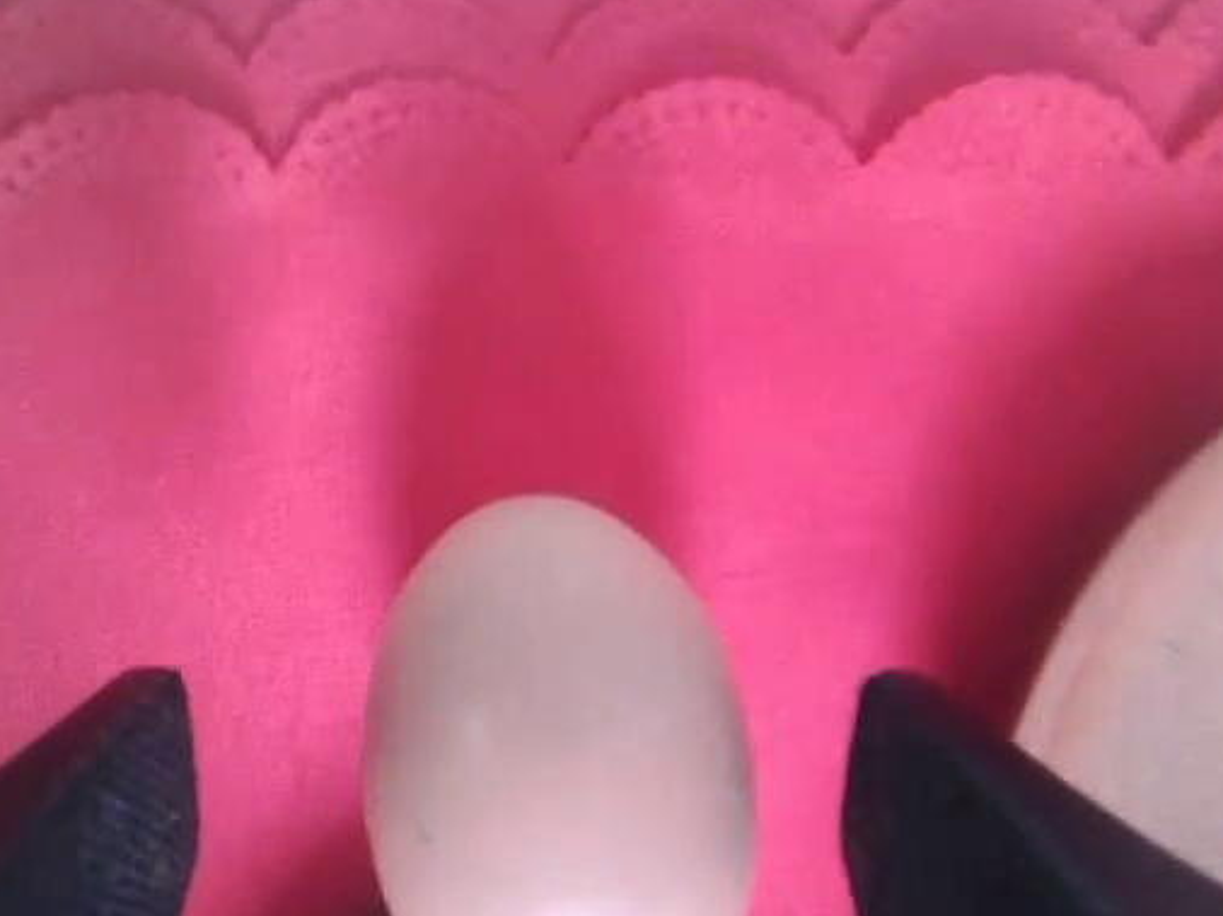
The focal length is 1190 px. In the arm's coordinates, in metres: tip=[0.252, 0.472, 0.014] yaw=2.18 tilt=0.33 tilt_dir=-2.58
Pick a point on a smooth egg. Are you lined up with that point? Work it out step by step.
Smooth egg: at (561, 762)
Spot straight below the gripper: (533, 758)
Error right in the image ≈ 0.002 m
Error up in the image ≈ 0.003 m
Image right, in the arm's axes = (cos(yaw), sin(yaw)) = (cos(2.18), sin(2.18)) = (-0.572, 0.820)
Image up, in the arm's axes = (-sin(yaw), cos(yaw)) = (-0.820, -0.572)
Move = error right × image right + error up × image up = 0.002 × (-0.572, 0.820) + 0.003 × (-0.820, -0.572) = (-0.004, 0.000) m
Goal = tip + move = (0.252, 0.472) + (-0.004, 0.000) = (0.248, 0.472) m
Length of the move = √((-0.004)² + 0.000²) = 0.004 m
Lined up (within 0.02 m)? 0.004 < 0.02, so yes
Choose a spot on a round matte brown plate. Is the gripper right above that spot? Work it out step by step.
Round matte brown plate: at (1163, 699)
Spot straight below the gripper: (533, 758)
Error right in the image ≈ 0.075 m
Error up in the image ≈ 0.003 m
Image right, in the arm's axes = (cos(yaw), sin(yaw)) = (cos(2.18), sin(2.18)) = (-0.572, 0.820)
Image up, in the arm's axes = (-sin(yaw), cos(yaw)) = (-0.820, -0.572)
Move = error right × image right + error up × image up = 0.075 × (-0.572, 0.820) + 0.003 × (-0.820, -0.572) = (-0.045, 0.060) m
Goal = tip + move = (0.252, 0.472) + (-0.045, 0.060) = (0.207, 0.532) m
Length of the move = √((-0.045)² + 0.060²) = 0.075 m
Lined up (within 0.02 m)? 0.075 ≥ 0.02, so no
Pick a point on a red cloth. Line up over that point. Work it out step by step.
Red cloth: at (781, 242)
Spot straight below the gripper: (533, 758)
Error right in the image ≈ 0.032 m
Error up in the image ≈ 0.056 m
Image right, in the arm's axes = (cos(yaw), sin(yaw)) = (cos(2.18), sin(2.18)) = (-0.572, 0.820)
Image up, in the arm's axes = (-sin(yaw), cos(yaw)) = (-0.820, -0.572)
Move = error right × image right + error up × image up = 0.032 × (-0.572, 0.820) + 0.056 × (-0.820, -0.572) = (-0.064, -0.006) m
Goal = tip + move = (0.252, 0.472) + (-0.064, -0.006) = (0.188, 0.466) m
Length of the move = √((-0.064)² + (-0.006)²) = 0.064 m
Lined up to begin with (within 0.02 m)? 0.064 ≥ 0.02, so no
